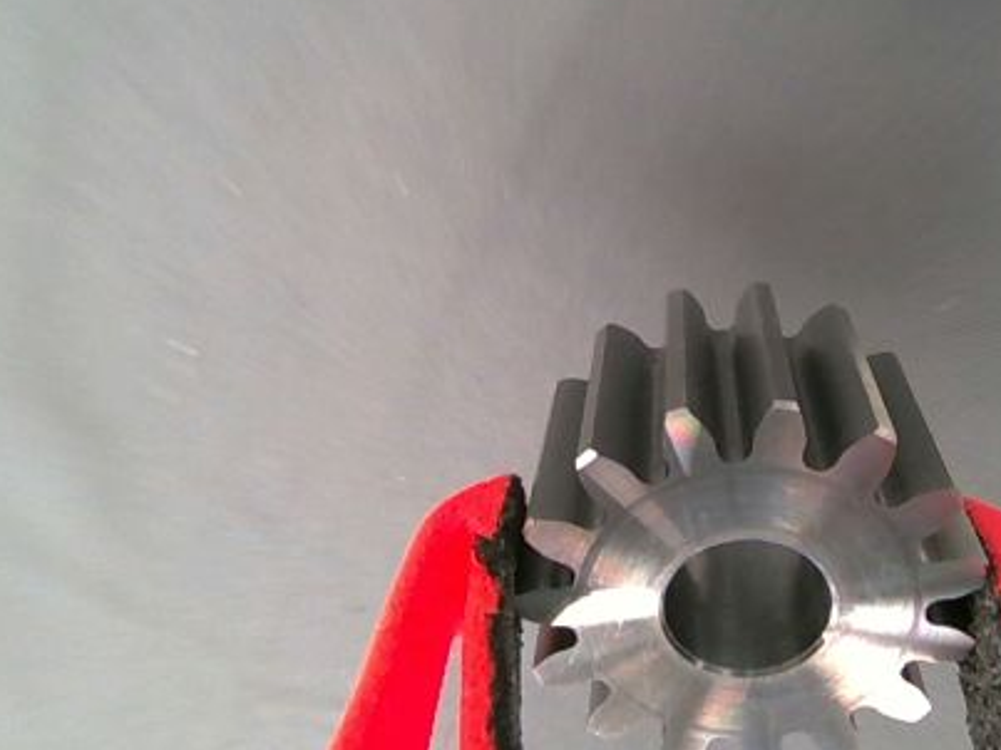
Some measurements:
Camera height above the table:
15.8 cm
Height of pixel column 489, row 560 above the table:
9.2 cm
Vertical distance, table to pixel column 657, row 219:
0.0 cm
